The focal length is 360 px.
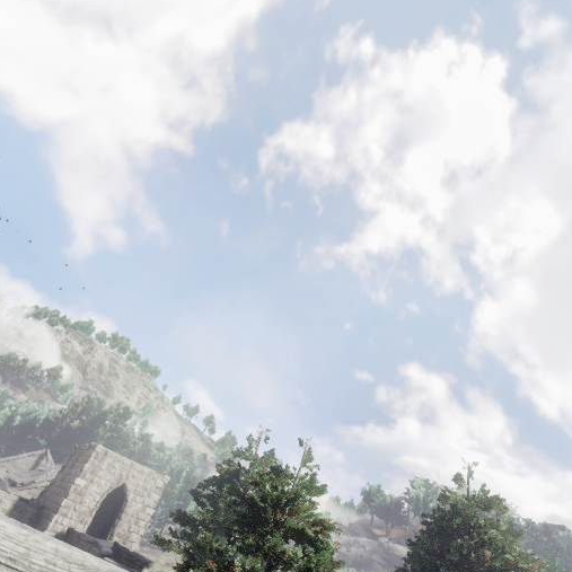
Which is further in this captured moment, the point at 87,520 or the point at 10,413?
the point at 10,413

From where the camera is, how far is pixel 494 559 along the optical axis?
1578 centimetres

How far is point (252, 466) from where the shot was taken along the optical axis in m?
20.1

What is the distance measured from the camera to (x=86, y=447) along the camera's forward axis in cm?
2522

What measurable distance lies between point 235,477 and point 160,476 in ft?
34.1

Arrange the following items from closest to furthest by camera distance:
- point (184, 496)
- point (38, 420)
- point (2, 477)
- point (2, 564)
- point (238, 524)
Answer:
1. point (2, 564)
2. point (238, 524)
3. point (2, 477)
4. point (38, 420)
5. point (184, 496)

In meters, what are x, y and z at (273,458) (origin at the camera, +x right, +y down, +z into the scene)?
(-0.73, 10.20, 20.91)

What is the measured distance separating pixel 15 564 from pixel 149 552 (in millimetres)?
63224

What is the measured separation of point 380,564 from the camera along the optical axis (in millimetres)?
66849

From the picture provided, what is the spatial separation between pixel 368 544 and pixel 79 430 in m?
61.7

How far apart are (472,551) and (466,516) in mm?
1887

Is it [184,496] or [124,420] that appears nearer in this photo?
[124,420]

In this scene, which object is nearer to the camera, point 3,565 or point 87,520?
point 3,565

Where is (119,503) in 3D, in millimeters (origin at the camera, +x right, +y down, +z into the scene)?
(-13267, 17459, 28400)

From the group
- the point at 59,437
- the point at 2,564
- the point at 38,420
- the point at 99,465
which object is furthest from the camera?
the point at 38,420

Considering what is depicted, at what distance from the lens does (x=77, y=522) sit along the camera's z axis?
2210 centimetres

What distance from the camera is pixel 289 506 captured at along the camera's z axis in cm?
1083

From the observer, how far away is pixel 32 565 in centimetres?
197

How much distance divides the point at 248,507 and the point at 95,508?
56.3 ft

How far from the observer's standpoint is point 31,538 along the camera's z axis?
2058 mm

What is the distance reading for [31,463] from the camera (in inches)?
1606

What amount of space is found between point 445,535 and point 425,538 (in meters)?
1.19

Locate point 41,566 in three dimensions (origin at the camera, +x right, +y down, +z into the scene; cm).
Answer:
(-137, 158, 200)
